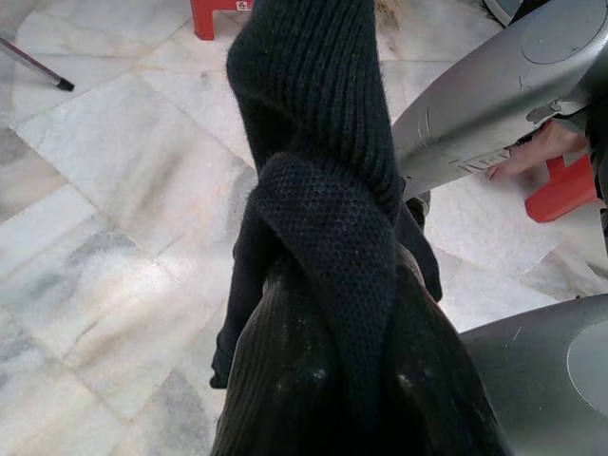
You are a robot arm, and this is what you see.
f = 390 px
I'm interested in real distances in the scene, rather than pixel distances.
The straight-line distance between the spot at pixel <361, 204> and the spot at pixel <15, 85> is 127.7 cm.
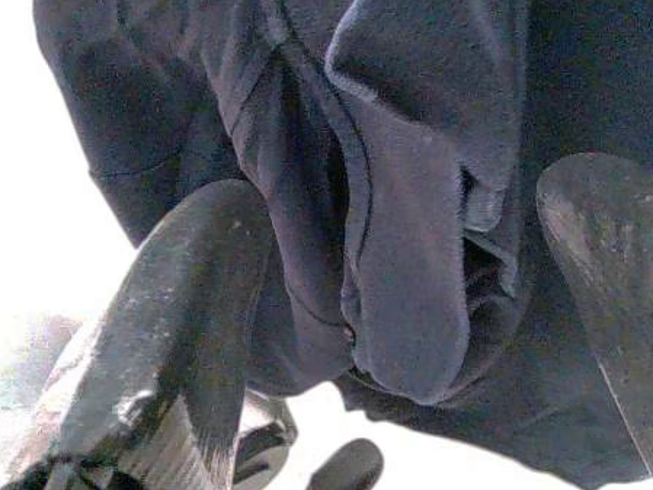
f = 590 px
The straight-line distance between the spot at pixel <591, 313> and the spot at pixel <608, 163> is 2.3 cm.
